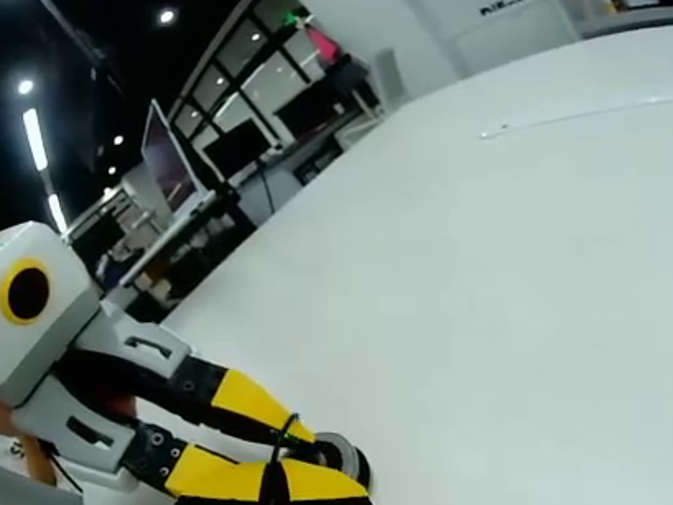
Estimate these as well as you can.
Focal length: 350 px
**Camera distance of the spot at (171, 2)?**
Estimated at 83.8 in.

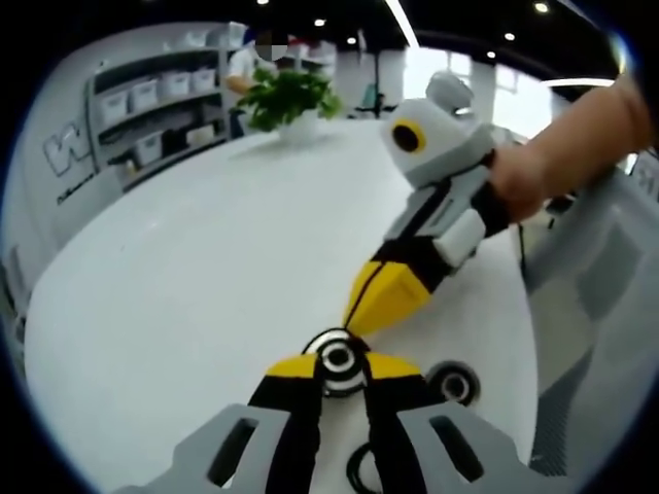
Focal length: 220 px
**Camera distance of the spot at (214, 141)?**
Estimated at 72.1 in.

